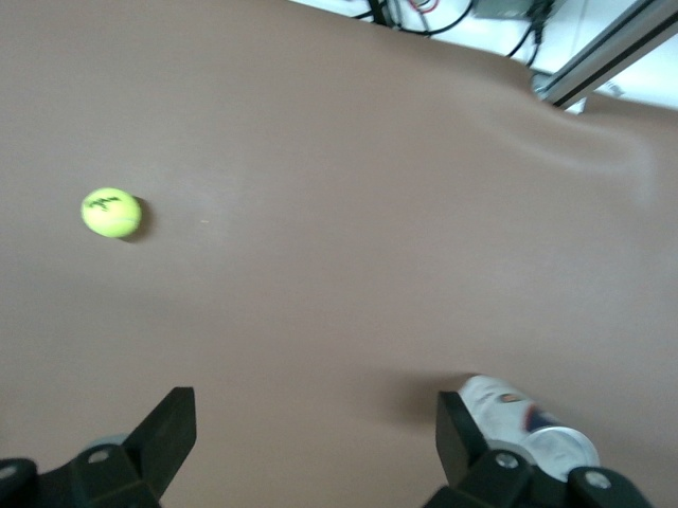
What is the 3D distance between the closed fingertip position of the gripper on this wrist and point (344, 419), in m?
0.47

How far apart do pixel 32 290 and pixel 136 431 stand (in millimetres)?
634

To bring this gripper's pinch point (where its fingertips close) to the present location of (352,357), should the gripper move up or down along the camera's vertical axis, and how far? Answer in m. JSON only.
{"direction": "down", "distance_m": 0.083}

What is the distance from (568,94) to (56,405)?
857 millimetres

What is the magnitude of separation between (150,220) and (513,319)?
55.6 cm

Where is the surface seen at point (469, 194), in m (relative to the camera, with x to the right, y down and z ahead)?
(0.189, -0.095, 0.607)

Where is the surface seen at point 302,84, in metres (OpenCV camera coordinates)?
(-0.060, -0.261, 0.611)

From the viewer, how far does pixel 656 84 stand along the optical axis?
60.0 centimetres

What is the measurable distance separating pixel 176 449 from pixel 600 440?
669 millimetres

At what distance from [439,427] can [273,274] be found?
18.92 inches

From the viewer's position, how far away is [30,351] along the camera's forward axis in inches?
23.80

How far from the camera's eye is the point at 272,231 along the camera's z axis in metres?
0.61

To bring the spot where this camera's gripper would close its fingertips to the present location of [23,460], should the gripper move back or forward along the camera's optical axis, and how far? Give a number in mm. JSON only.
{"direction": "back", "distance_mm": 62}

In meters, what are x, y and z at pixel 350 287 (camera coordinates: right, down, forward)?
(0.011, 0.042, 0.605)

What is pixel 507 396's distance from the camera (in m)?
0.51

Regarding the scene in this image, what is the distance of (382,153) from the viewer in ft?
2.00

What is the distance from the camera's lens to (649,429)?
0.60 meters

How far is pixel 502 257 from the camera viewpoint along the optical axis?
606mm

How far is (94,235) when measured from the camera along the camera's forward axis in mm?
608

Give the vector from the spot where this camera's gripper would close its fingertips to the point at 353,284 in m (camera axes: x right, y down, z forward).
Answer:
(0.026, -0.025, 0.441)

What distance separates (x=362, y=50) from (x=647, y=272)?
21.20 inches

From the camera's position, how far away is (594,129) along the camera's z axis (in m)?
0.61
